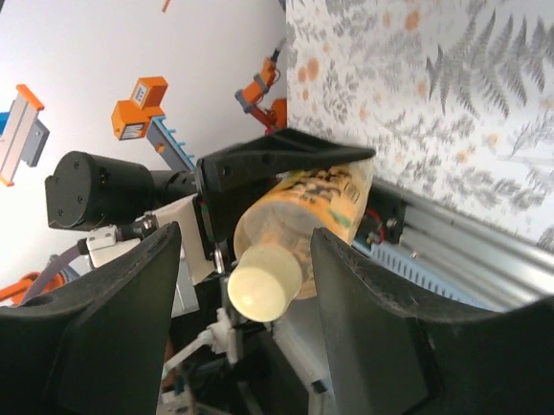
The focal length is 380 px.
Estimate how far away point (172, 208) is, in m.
0.265
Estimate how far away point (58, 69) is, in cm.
67.4
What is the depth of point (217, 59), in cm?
77.3
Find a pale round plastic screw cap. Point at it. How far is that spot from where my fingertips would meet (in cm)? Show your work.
Where the fingertips would meet: pixel (245, 232), depth ≈ 14.9 cm
Pale round plastic screw cap: pixel (265, 283), depth ≈ 18.0 cm
Forward = object depth − fingertip depth = 18.0 − 14.9 = 3.1 cm
Right of the fingertips ≈ 0.9 cm
Down from the fingertips ≈ 2.8 cm
Distance = √(forward² + right² + down²) = √(3.1² + 0.9² + 2.8²) = 4.3 cm
